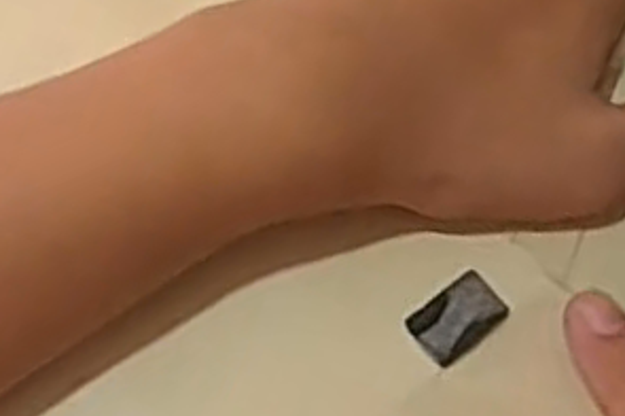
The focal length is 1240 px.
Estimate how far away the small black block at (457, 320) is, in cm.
29.4
